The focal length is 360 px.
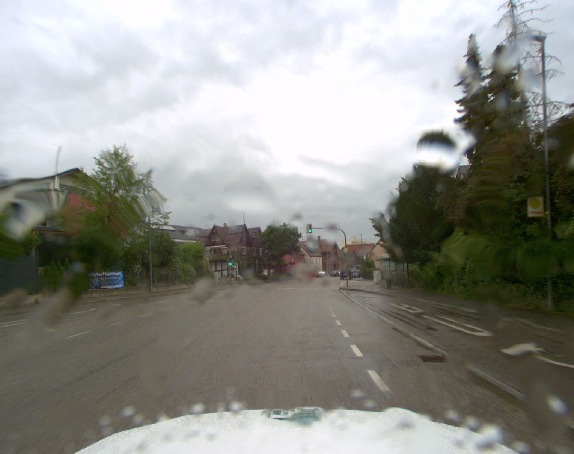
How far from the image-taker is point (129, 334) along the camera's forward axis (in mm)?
8848

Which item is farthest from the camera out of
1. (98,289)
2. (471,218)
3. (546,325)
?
(98,289)

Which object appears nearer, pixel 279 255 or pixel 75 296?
pixel 75 296

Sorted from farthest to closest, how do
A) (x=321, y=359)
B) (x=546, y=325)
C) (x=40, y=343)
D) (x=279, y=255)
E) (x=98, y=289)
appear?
1. (x=279, y=255)
2. (x=98, y=289)
3. (x=546, y=325)
4. (x=40, y=343)
5. (x=321, y=359)

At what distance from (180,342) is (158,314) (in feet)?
18.9

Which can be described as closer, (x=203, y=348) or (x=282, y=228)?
(x=203, y=348)

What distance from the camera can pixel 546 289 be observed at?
11.5 meters

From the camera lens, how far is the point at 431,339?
7.80 metres

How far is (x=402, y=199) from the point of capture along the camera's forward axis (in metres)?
25.3

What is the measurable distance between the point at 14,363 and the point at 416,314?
1111 cm

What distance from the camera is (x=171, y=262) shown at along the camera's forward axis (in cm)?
3015

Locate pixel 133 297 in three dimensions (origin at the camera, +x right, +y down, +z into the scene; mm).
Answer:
(-8719, 3987, 20213)

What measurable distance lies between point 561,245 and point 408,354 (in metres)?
6.64

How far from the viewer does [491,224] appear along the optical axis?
12032 mm

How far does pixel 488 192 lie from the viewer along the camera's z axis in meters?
12.0

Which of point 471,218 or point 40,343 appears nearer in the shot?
point 40,343

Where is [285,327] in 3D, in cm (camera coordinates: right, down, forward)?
(-5, 284, 1010)

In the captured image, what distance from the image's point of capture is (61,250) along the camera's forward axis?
775 inches

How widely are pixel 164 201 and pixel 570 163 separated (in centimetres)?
2433

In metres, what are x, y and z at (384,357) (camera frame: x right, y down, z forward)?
(1.76, 2.35, 6.38)

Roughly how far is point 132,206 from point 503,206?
22.0 metres

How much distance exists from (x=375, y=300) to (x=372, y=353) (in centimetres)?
1288

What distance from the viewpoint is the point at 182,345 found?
758cm
